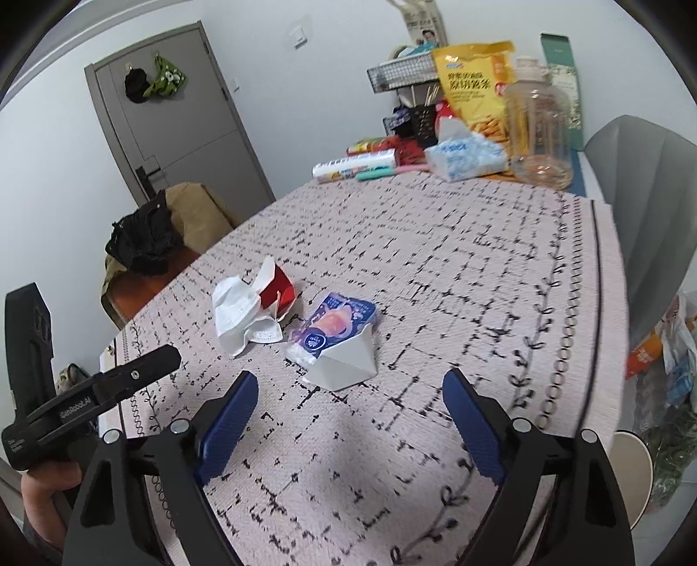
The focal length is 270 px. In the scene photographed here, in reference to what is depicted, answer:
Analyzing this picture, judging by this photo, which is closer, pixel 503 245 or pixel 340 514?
pixel 340 514

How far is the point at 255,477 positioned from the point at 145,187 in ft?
5.694

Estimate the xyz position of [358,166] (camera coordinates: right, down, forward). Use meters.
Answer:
(0.021, -0.286, 0.533)

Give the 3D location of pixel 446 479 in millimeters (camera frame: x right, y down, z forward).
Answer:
(57, 106, 124)

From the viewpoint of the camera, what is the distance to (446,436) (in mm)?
144

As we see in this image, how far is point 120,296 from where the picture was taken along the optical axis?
62.6 cm

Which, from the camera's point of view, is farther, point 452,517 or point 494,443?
point 452,517

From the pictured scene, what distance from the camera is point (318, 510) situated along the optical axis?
129 millimetres

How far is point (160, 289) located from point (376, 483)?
0.841m

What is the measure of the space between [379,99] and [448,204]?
32.39 inches

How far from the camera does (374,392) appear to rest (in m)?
0.184

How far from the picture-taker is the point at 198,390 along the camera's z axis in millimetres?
232

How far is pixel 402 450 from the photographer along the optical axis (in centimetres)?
14.6

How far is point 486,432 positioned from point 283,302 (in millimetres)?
228

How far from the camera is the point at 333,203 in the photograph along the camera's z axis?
1.546ft

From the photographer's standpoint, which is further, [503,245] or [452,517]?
[503,245]

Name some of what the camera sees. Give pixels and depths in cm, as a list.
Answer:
- torn red foil packet (280, 286): 27.1 cm
- wrapper (335, 321): 21.7 cm
- tissue (239, 313): 24.5 cm
- folded white paper wedge (343, 362): 18.1 cm

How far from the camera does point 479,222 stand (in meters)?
0.301
